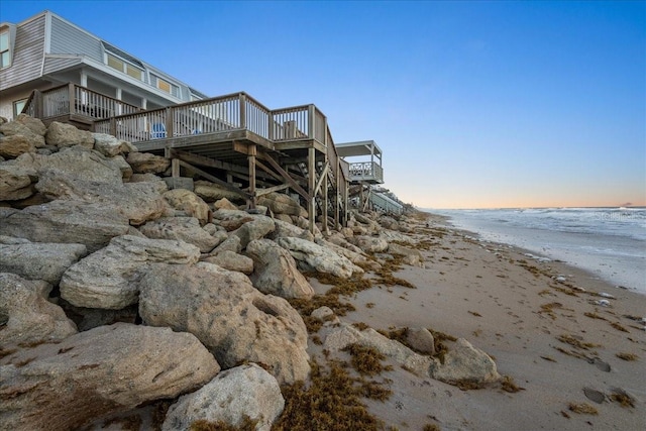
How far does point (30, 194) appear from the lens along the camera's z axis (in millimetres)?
5336

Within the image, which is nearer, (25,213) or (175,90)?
(25,213)

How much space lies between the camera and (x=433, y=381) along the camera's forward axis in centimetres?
304

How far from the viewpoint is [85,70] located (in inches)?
577

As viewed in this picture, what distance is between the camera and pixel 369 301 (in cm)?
514

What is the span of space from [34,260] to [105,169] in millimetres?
4581

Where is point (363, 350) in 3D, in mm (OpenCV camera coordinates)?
(511, 1690, 3381)

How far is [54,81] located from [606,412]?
2397 cm

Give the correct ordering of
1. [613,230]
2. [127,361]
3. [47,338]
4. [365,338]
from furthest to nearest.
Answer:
[613,230] → [365,338] → [47,338] → [127,361]

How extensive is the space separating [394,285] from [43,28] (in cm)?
2335

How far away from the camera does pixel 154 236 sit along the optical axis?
17.6 feet

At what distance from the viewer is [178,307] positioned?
3064 millimetres

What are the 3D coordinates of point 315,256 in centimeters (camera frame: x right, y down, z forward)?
(-18, 96, 627)

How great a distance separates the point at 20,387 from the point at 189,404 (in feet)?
3.71

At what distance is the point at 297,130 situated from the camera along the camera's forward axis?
33.3ft

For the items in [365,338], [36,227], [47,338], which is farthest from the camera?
[36,227]

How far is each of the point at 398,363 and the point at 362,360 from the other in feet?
1.45

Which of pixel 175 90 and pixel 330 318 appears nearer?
pixel 330 318

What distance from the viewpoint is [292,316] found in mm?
3748

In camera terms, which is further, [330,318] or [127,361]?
[330,318]

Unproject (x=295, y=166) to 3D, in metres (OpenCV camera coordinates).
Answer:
(-1.37, -2.44, 13.36)

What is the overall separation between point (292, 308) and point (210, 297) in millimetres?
1243

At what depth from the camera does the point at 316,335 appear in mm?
3703
